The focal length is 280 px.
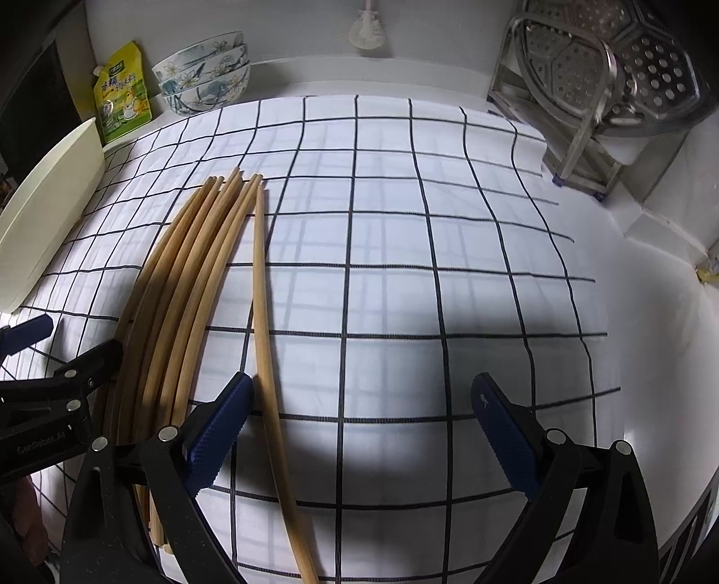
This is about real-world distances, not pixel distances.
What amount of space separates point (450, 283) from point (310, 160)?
5.56 inches

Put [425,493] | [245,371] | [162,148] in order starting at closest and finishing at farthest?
[425,493] < [245,371] < [162,148]

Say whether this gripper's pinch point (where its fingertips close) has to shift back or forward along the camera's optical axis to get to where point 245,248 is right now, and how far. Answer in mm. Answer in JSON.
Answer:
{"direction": "forward", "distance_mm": 21}

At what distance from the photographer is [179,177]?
7.31 inches

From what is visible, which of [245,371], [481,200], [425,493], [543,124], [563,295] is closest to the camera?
[425,493]

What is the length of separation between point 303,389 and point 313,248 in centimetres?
7.7

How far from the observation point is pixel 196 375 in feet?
0.379

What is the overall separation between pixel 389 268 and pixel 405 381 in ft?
0.196

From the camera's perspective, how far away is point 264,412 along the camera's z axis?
10.8 cm

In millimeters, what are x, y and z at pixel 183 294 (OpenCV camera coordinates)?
(-100, -7, 132)

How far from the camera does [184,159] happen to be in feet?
0.650

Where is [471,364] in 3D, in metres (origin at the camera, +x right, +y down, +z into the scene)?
(0.052, 0.027, 0.122)

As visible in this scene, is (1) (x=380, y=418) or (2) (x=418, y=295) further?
(2) (x=418, y=295)

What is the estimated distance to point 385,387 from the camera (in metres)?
0.118

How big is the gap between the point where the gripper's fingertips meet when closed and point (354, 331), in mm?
25

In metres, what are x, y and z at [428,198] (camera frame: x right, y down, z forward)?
(0.045, -0.072, 0.171)

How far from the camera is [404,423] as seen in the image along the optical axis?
0.362 feet

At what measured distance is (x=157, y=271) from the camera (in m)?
0.135

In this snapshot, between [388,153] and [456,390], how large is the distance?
0.593ft

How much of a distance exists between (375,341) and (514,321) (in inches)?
2.98

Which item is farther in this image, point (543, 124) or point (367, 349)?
point (543, 124)

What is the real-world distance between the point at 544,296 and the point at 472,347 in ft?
0.205

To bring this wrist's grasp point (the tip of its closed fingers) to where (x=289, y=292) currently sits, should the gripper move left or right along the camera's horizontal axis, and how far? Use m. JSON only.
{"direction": "left", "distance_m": 0.038}

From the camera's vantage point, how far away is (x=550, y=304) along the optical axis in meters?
0.136

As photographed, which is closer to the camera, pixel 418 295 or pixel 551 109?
pixel 418 295

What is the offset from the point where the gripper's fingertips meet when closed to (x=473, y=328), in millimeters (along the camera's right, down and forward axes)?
(55, -25, 1)

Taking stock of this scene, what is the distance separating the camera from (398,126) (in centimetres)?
20.0
